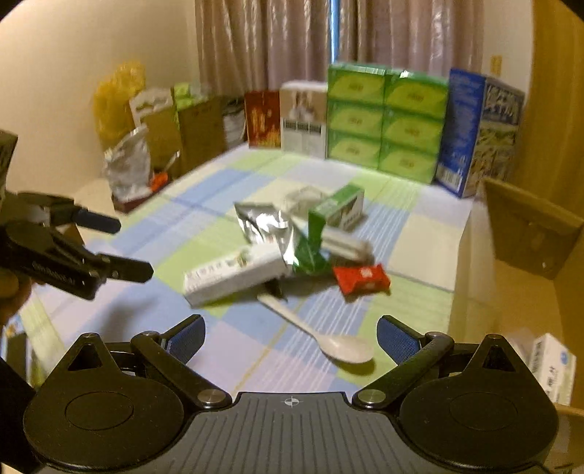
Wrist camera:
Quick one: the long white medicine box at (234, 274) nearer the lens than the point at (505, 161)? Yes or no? yes
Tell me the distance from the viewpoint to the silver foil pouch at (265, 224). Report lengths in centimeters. 38.1 cm
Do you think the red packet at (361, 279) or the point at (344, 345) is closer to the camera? the point at (344, 345)
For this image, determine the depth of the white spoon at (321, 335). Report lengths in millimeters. 279 mm
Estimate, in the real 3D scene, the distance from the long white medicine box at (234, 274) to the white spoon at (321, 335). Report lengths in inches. 4.6 in
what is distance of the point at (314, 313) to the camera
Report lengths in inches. 12.1 in
